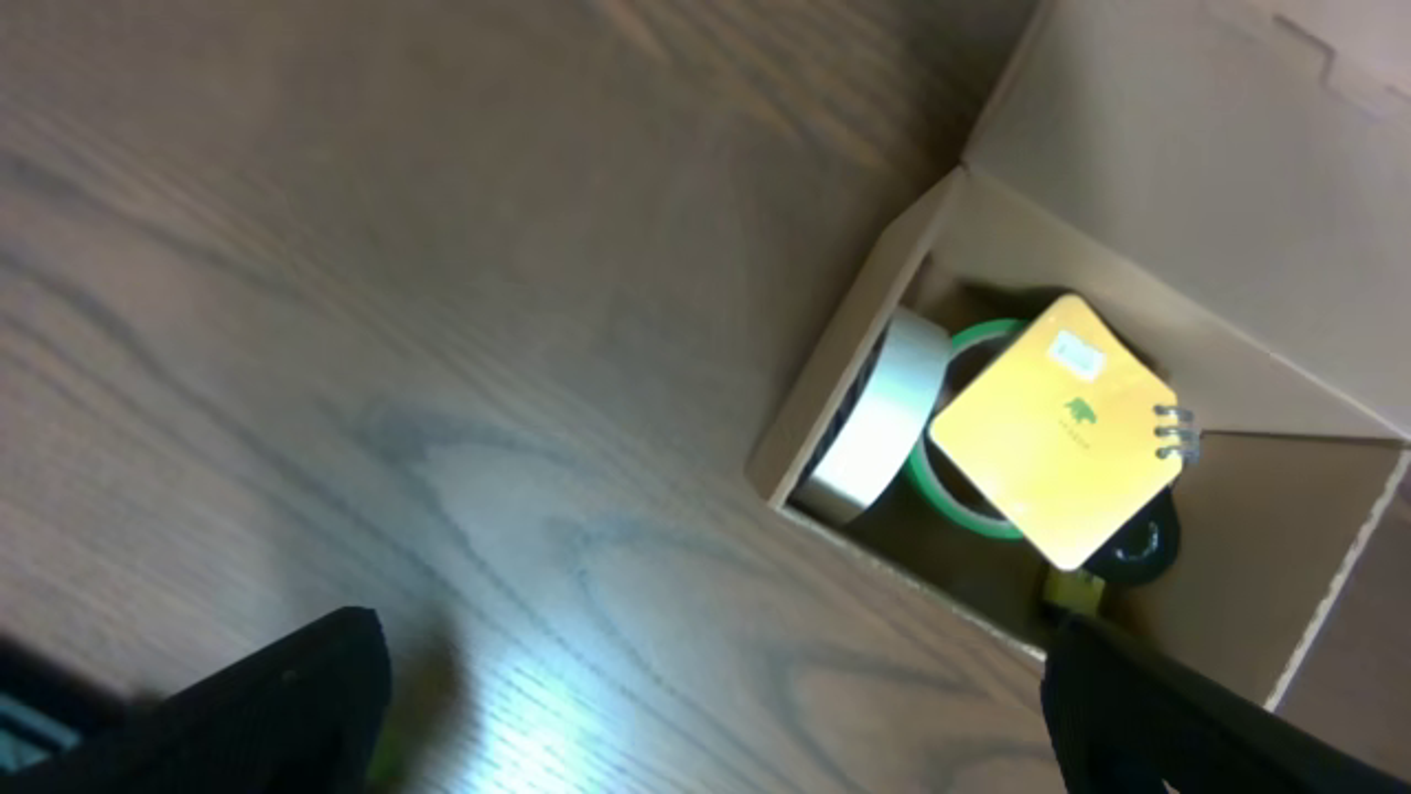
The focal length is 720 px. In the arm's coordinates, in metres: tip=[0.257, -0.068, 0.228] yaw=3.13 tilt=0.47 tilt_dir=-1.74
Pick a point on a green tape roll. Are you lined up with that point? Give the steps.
Green tape roll: at (997, 329)
Where the gripper would land: (667, 474)
Gap right in the image ≈ 0.130 m
Gap up in the image ≈ 0.064 m
Image right, in the arm's axes = (cos(yaw), sin(yaw)) = (cos(3.13), sin(3.13)) = (-1.000, 0.012)
Image up, in the arm's axes = (-sin(yaw), cos(yaw)) = (-0.012, -1.000)
Move = gap right * image right + gap up * image up = 0.130 * (-1.000, 0.012) + 0.064 * (-0.012, -1.000) = (-0.131, -0.062) m
Goal = tip + move = (0.257, -0.068) + (-0.131, -0.062) = (0.126, -0.130) m
Length of the move = sqrt((-0.131)^2 + (-0.062)^2) = 0.145 m
Lined up (within 0.02 m)? 0.145 >= 0.02, so no
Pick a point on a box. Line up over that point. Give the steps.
Box: at (1178, 186)
Where the gripper would land: (667, 474)
Gap right in the image ≈ 0.176 m
Gap up in the image ≈ 0.110 m
Image right, in the arm's axes = (cos(yaw), sin(yaw)) = (cos(3.13), sin(3.13)) = (-1.000, 0.012)
Image up, in the arm's axes = (-sin(yaw), cos(yaw)) = (-0.012, -1.000)
Move = gap right * image right + gap up * image up = 0.176 * (-1.000, 0.012) + 0.110 * (-0.012, -1.000) = (-0.177, -0.108) m
Goal = tip + move = (0.257, -0.068) + (-0.177, -0.108) = (0.080, -0.176) m
Length of the move = sqrt((-0.177)^2 + (-0.108)^2) = 0.207 m
Lined up to begin with (within 0.02 m)? 0.207 >= 0.02, so no
